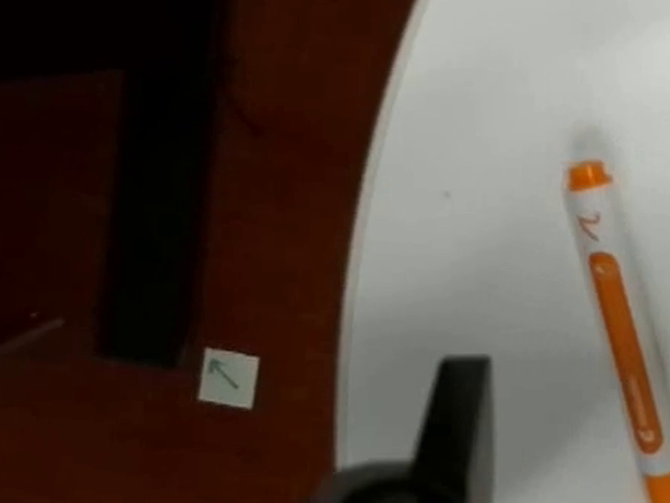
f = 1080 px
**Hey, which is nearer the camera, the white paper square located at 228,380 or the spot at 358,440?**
the spot at 358,440

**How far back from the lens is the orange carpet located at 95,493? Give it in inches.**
44.2 inches

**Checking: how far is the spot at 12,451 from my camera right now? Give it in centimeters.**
113.0 centimeters

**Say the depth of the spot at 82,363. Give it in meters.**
1.097 meters

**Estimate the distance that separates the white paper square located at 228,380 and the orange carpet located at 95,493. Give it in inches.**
7.0 inches

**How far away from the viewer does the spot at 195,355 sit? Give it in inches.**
42.3 inches

